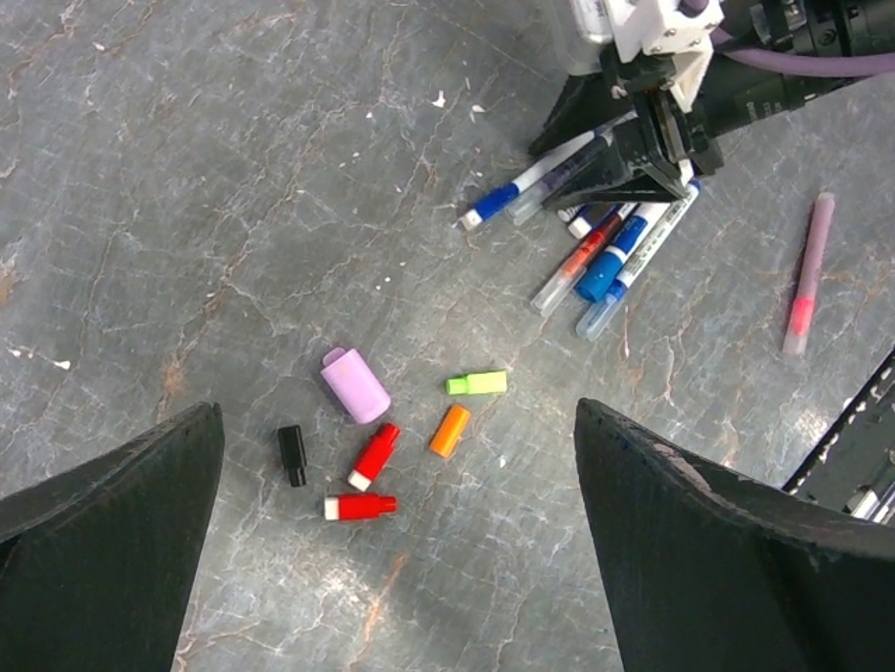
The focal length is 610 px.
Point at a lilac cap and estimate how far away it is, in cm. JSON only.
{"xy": [347, 374], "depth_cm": 33.7}
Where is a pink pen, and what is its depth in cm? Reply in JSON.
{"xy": [824, 203], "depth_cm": 42.5}
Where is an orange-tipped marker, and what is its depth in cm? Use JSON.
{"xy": [457, 416], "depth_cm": 35.9}
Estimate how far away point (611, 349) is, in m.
0.391
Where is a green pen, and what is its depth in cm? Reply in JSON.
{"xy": [478, 384], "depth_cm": 35.9}
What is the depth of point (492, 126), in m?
0.382
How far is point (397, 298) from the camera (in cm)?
36.3
